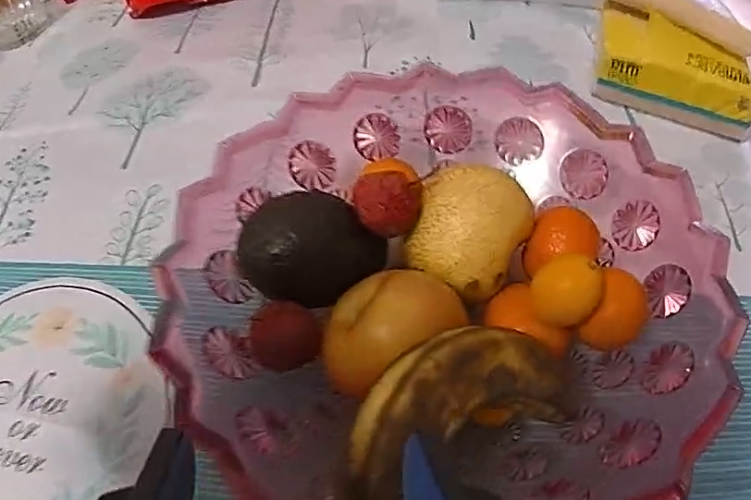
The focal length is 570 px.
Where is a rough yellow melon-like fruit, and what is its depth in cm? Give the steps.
Pixel: (468, 232)
Edge pixels: (423, 205), (514, 251)
Span in the image = √((514 - 423)² + (251 - 205)²) = 102 px
True span ≈ 4.8 cm
Distance from the camera = focal length · true span / span in the image = 570 · 4.8 / 102 = 26.8 cm
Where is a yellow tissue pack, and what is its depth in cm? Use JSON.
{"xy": [673, 61], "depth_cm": 32.0}
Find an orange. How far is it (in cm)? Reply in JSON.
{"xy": [621, 311], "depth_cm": 22.6}
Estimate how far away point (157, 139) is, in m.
0.418
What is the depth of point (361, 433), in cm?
17.2
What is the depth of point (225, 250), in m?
0.281
